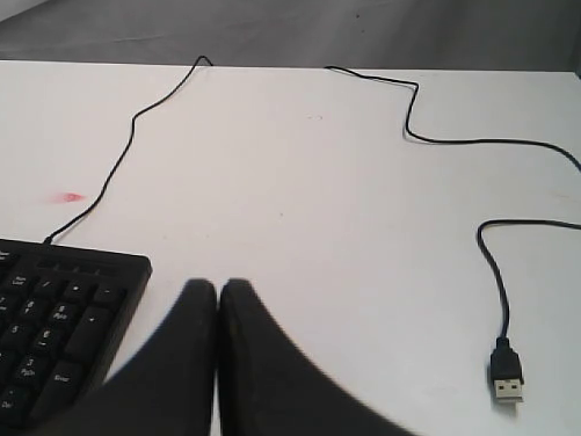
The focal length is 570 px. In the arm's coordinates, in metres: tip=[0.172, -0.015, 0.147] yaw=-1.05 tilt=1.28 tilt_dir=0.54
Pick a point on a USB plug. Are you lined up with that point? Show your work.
USB plug: at (507, 373)
Where the gripper would land if it went straight down: below the picture
Offset right in the picture ≈ 0.151 m
Offset up in the picture ≈ 0.110 m
Picture right, in the arm's axes = (cos(yaw), sin(yaw)) = (cos(-1.05), sin(-1.05)) = (0.498, -0.867)
Picture up, in the arm's axes = (-sin(yaw), cos(yaw)) = (0.867, 0.498)
Move = offset right · picture right + offset up · picture up = 0.151 · (0.498, -0.867) + 0.110 · (0.867, 0.498) = (0.171, -0.076) m
Goal = tip + move = (0.172, -0.015) + (0.171, -0.076) = (0.343, -0.091) m
Length of the move = √(0.171² + (-0.076)²) = 0.187 m
Lined up (within 0.02 m)? 0.187 ≥ 0.02, so no
